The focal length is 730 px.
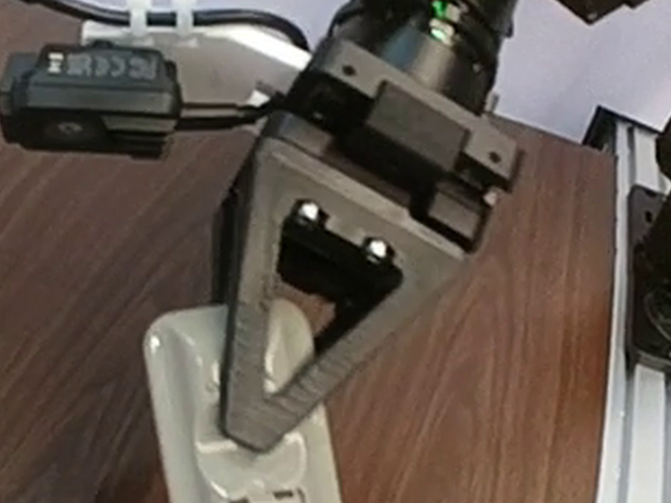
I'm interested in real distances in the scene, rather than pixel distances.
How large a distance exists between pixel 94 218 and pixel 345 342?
1.072ft

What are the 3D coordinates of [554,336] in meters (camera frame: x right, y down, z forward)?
(0.141, 0.053, 0.457)

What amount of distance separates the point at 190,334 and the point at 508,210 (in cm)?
39.3

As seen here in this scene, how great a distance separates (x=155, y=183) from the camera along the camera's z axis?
1.668ft

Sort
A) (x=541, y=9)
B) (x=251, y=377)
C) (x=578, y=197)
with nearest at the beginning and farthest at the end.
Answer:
(x=251, y=377) < (x=578, y=197) < (x=541, y=9)

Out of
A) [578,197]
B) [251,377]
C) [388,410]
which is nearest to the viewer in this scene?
[251,377]

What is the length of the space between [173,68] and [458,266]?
99mm

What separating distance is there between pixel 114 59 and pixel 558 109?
58.6 cm

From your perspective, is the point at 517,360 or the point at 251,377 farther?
the point at 517,360

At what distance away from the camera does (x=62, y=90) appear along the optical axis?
0.623 feet

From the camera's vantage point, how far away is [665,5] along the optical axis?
601mm

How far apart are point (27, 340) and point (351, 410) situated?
19.0 cm

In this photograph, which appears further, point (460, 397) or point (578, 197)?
point (578, 197)

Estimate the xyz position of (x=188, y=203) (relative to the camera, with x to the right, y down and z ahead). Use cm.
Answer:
(-10.1, -3.4, 49.9)

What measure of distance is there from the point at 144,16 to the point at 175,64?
0.057 ft

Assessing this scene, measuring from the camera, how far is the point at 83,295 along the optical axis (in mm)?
425

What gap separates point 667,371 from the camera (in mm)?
447

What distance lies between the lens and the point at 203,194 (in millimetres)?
509

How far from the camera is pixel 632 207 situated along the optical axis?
561mm

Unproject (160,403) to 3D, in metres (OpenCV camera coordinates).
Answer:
(-0.048, 0.042, 0.194)

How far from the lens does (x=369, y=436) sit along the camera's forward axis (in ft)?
1.256

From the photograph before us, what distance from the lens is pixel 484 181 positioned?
19.7 cm

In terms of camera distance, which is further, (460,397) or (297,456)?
(460,397)
